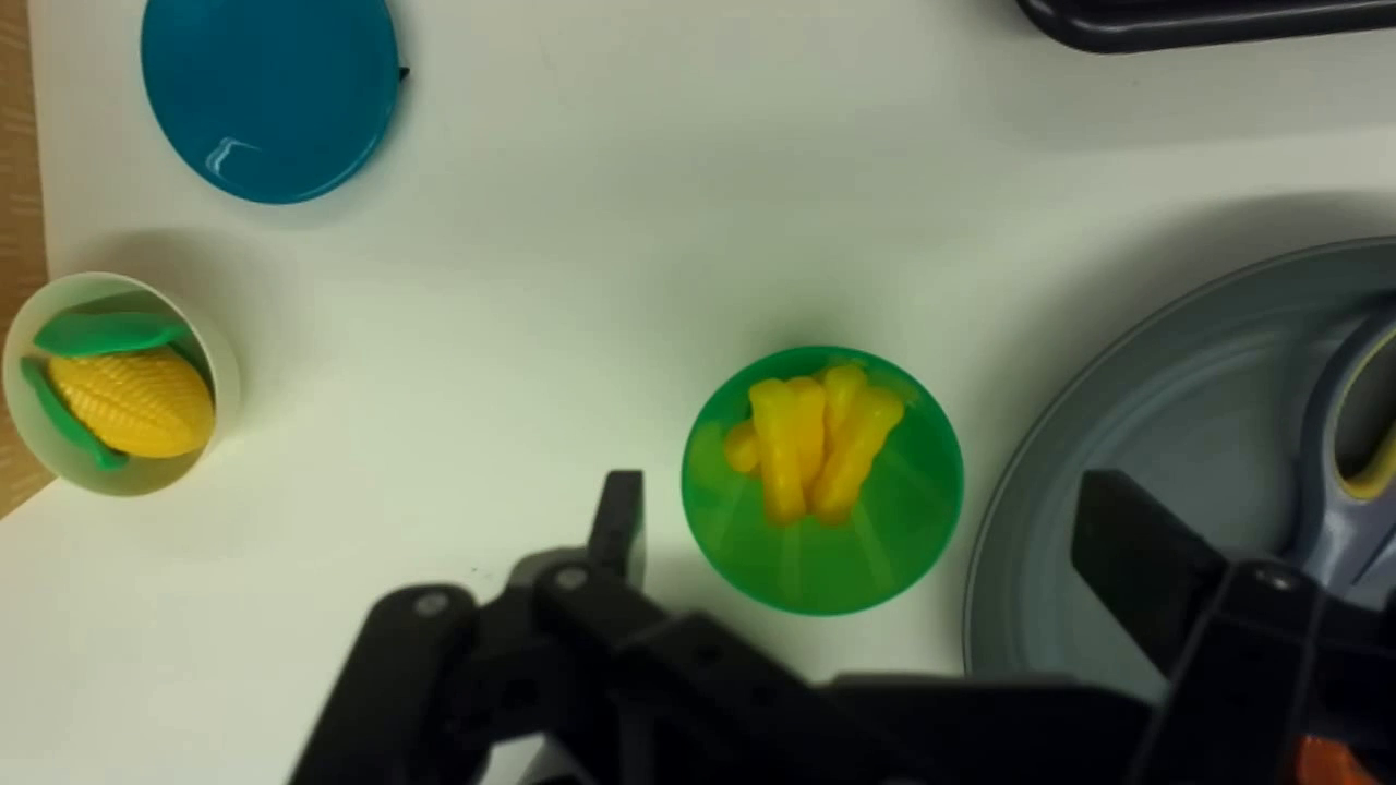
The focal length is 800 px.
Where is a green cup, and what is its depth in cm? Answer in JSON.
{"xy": [830, 555], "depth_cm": 24.0}
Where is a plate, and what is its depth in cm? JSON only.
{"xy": [271, 97], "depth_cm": 28.9}
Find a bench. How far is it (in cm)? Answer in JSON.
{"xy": [524, 327], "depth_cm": 30.1}
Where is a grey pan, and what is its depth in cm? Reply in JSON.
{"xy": [1156, 424], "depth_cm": 27.7}
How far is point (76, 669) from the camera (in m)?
0.347
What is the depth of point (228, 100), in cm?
29.0
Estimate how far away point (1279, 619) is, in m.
0.102
